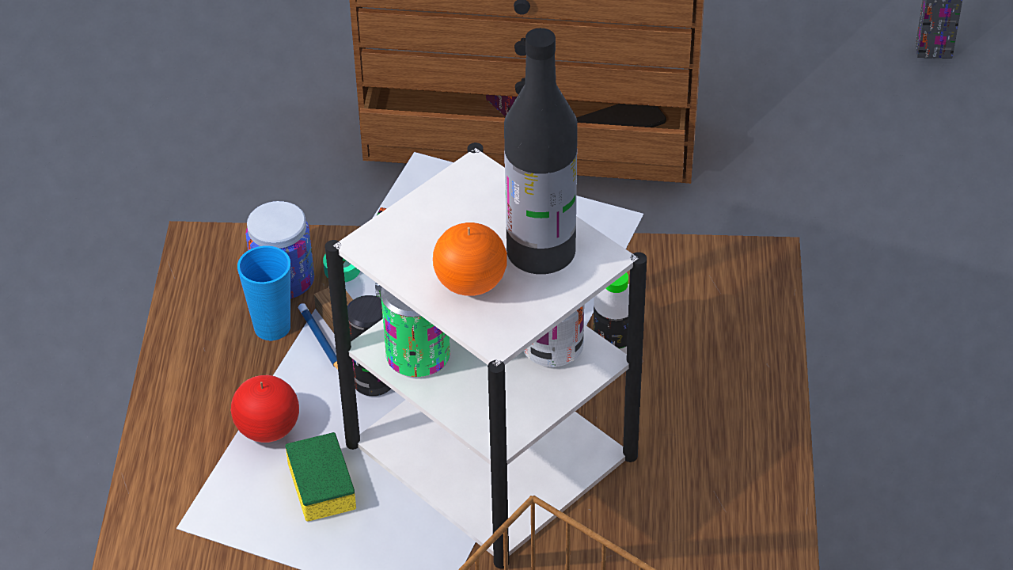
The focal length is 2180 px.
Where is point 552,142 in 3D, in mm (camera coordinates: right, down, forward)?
(47, -145, 2230)

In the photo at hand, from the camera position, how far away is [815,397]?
356.5cm

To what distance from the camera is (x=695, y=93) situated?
12.338 feet

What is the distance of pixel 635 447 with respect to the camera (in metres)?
2.60

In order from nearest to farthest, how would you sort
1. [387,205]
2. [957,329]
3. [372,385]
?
[372,385] < [387,205] < [957,329]

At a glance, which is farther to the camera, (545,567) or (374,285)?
(374,285)

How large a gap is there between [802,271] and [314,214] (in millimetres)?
866

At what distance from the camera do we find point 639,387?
99.46 inches

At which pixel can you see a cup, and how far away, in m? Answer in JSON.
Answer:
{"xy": [267, 290], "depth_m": 2.688}

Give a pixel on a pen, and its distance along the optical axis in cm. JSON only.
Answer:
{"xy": [318, 334], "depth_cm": 275.8}

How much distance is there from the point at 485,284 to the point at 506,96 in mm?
1578

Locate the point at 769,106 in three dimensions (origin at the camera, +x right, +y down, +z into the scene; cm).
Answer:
(49.0, -33.2, 405.7)

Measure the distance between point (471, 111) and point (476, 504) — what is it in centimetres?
145.2

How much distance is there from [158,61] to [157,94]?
96 mm

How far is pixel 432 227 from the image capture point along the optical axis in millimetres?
2417

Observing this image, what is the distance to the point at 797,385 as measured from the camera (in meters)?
2.70

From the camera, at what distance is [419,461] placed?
8.582ft

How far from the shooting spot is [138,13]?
4269mm

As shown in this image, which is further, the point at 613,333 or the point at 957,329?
the point at 957,329
